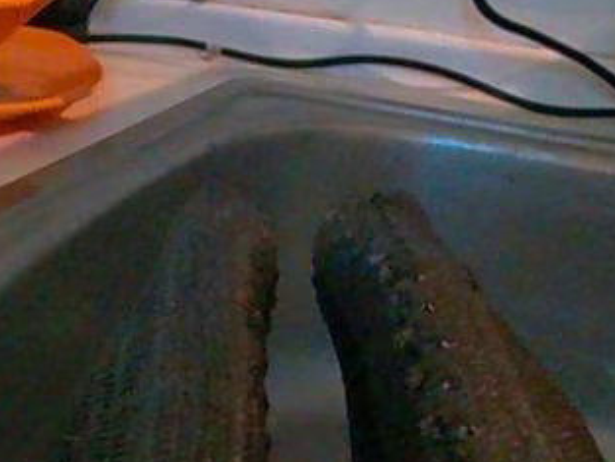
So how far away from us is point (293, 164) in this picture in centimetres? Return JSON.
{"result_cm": 41.7}
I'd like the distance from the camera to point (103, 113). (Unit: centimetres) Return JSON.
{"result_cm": 39.8}
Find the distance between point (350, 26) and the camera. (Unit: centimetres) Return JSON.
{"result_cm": 51.7}
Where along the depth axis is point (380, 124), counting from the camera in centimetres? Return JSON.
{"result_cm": 43.7}
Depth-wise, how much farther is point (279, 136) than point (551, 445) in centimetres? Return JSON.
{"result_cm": 34.8}
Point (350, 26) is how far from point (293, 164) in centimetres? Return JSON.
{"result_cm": 14.6}
